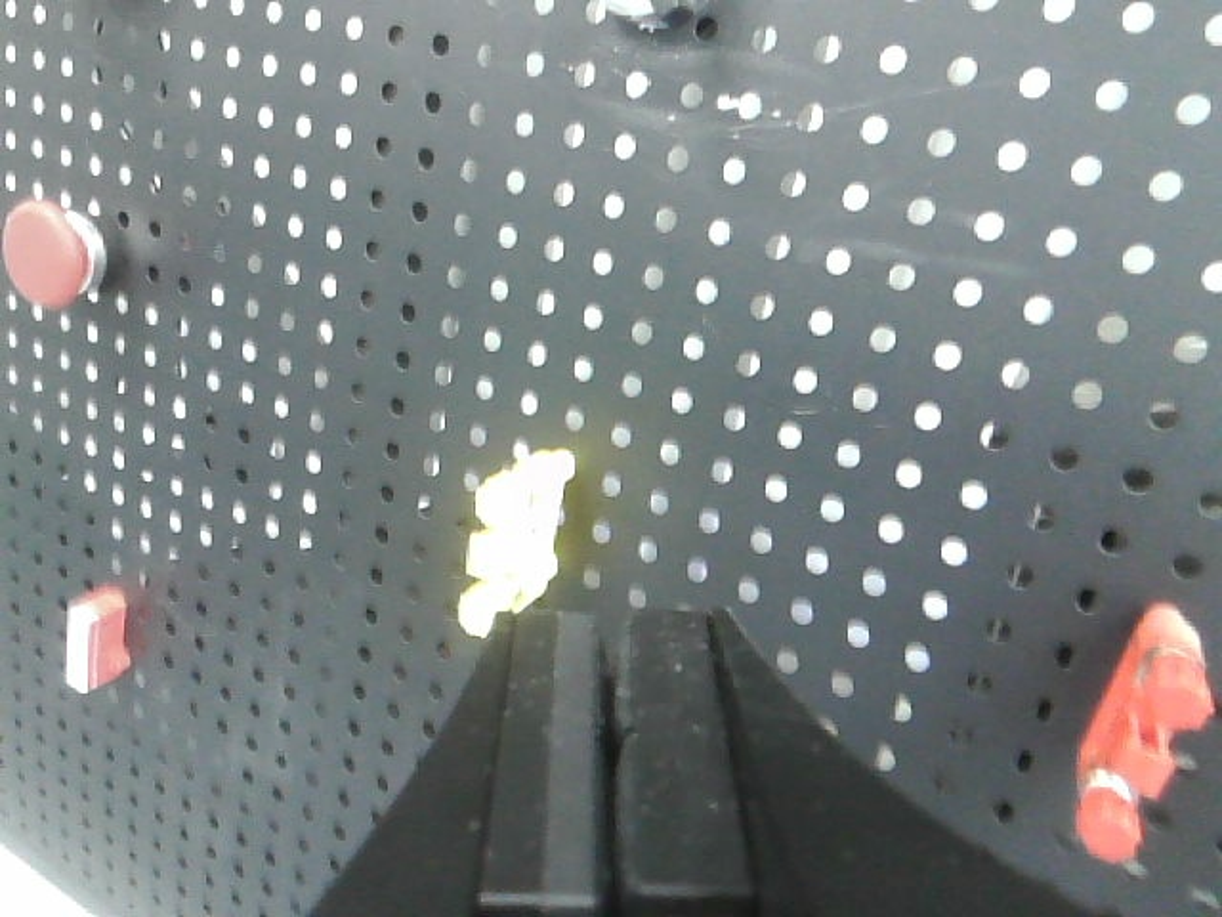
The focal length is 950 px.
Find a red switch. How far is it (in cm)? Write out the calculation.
Pixel: (52, 243)
Edges: (53, 203), (53, 308)
Span in pixels = 308 - 203 = 105 px
True span ~ 3.8 cm
Distance = focal length * true span / span in pixels = 950 * 3.8 / 105 = 34.4 cm
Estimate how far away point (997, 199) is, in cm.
22.9
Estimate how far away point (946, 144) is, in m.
0.231
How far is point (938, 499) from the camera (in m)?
0.249
